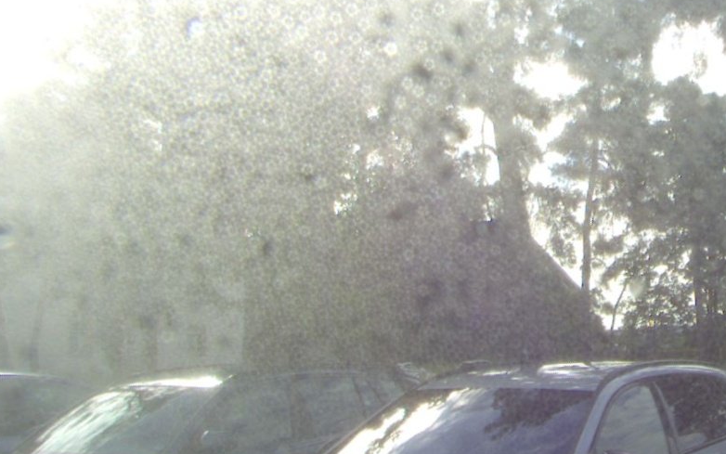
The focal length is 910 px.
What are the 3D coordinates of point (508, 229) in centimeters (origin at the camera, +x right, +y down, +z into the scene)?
(180, 1, 1132)

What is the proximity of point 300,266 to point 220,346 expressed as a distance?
4376 centimetres

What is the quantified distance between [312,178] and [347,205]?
2303mm

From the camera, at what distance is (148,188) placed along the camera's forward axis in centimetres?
2751

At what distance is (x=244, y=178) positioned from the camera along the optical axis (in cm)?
1055

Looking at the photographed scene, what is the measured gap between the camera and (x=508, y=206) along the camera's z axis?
11201 millimetres

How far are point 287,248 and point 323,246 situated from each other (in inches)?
38.0

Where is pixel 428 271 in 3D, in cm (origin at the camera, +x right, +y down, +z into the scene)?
(79, 50, 1102)

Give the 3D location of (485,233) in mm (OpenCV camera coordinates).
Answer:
(1800, 64, 13564)

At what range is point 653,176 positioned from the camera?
1295cm

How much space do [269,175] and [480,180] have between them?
253 cm

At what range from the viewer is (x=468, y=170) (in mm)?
10909

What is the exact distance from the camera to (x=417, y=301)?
10973 mm

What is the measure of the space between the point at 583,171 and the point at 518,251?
65.8 inches

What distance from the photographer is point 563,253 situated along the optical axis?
45.0ft

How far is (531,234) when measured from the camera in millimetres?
14345

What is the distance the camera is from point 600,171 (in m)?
12.2

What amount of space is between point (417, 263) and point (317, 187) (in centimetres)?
1844
